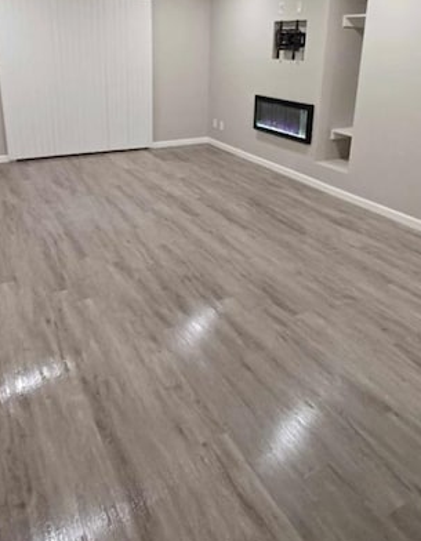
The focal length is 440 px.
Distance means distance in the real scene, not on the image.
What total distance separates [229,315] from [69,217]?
5.97ft

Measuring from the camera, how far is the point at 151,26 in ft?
15.8

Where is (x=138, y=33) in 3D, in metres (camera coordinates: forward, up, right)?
(4.78, 2.89, -0.87)

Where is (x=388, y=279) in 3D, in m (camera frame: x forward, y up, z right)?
(2.82, -0.01, 1.12)

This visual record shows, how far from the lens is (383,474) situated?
1.70m

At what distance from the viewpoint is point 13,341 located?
7.36 ft

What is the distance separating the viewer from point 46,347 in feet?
7.26

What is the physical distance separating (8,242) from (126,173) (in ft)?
5.96

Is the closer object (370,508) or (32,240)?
(370,508)

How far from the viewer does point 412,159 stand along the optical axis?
171cm

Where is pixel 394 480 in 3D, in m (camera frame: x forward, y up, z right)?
(1.68, -0.67, 0.63)

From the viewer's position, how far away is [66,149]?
5.10 meters

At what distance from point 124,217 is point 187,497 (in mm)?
2424

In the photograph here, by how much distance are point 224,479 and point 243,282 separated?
1.30m

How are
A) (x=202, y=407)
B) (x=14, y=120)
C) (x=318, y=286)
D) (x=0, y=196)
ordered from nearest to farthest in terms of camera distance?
(x=202, y=407), (x=318, y=286), (x=0, y=196), (x=14, y=120)

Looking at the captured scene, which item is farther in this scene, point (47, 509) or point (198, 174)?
point (198, 174)

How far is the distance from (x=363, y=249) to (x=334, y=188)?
117 centimetres

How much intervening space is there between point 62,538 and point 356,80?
4.10 m

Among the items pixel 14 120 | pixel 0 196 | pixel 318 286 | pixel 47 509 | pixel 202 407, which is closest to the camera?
pixel 47 509

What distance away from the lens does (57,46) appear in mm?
4480

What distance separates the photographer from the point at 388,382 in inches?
81.6

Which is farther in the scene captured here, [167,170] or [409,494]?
[167,170]

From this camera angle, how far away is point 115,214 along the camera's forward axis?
144 inches
